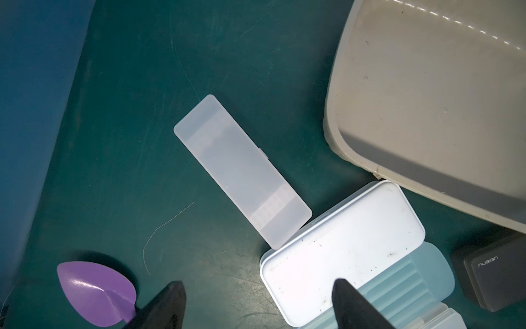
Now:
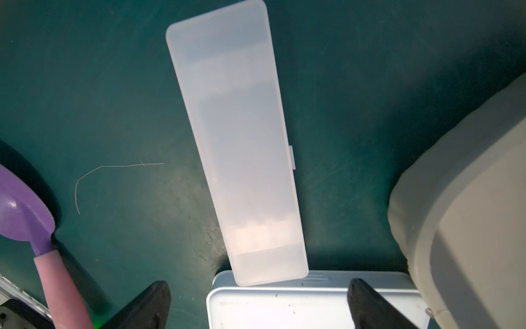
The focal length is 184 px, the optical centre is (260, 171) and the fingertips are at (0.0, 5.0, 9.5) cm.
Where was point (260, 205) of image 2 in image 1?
[260, 187]
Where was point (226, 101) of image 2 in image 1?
[214, 146]
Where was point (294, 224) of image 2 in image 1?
[285, 187]
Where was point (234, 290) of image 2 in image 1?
[275, 255]
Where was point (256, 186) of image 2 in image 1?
[252, 180]
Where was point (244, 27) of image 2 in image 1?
[207, 109]
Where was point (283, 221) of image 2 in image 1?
[278, 190]
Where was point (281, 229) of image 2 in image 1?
[279, 195]
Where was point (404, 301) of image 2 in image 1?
[378, 191]
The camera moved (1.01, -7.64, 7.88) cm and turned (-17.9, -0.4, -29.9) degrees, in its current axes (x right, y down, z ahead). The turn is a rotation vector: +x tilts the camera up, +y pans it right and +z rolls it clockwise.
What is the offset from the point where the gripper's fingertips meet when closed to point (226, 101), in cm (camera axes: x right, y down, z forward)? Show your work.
Match in image 1: (214, 146)
Lens distortion: small
Without the rotation = (214, 146) rotated by (17.9, 0.4, 29.9) degrees = (247, 63)
Shift in y = 63 - 101 = -38 px
Pixels from centre = 63 - 171 = -108 px
Depth = (focal length * move down - pixels from centre * move ahead) / shift = (184 * (-7.64) - (-108) * 7.88) / (-38) = (-1405.76 - (-851.04)) / (-38) = -554.72 / (-38) = 14.6 cm
Right of the camera: about -2.7 cm
Down from the camera: about -5.3 cm
From the fingertips = (right, down, depth) - fingertips = (-2.7, -5.3, 14.6) - (0.0, 5.0, 9.5) = (-2.7, -10.3, 5.1) cm
Would closing now pinch that exact spot? no
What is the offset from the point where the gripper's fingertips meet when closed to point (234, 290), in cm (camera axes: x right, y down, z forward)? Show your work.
Match in image 1: (275, 255)
Lens distortion: small
Without the rotation = (275, 255) rotated by (17.9, 0.4, 29.9) degrees = (249, 192)
Shift in y = 192 - 290 = -98 px
Pixels from centre = 192 - 171 = 21 px
Depth = (focal length * move down - pixels from centre * move ahead) / shift = (184 * (-7.64) - 21 * 7.88) / (-98) = (-1405.76 - 165.48) / (-98) = -1571.24 / (-98) = 16.0 cm
Right of the camera: about -2.2 cm
Down from the camera: about 9.7 cm
From the fingertips = (right, down, depth) - fingertips = (-2.2, 9.7, 16.0) - (0.0, 5.0, 9.5) = (-2.2, 4.7, 6.5) cm
Would closing now pinch that exact spot? no
